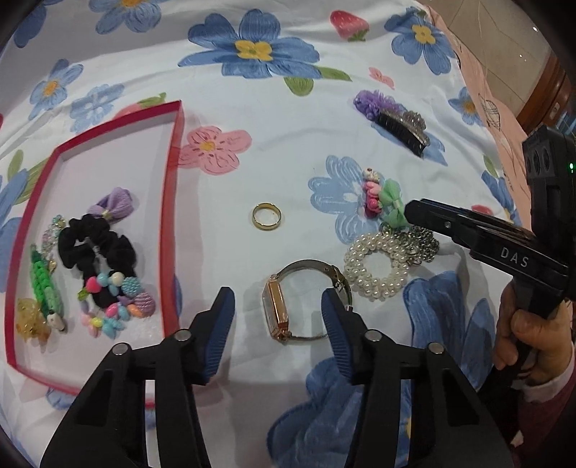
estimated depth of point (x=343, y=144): 23.6 centimeters
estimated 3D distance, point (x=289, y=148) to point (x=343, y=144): 6.8 centimeters
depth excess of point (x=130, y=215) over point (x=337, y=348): 7.9 centimeters
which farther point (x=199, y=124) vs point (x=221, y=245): Point (x=199, y=124)
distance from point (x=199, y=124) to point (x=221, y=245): 16.2 centimeters
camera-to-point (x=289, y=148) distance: 22.0 centimeters
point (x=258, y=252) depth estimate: 16.3 centimeters
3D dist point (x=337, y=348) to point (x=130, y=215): 18.6 centimeters
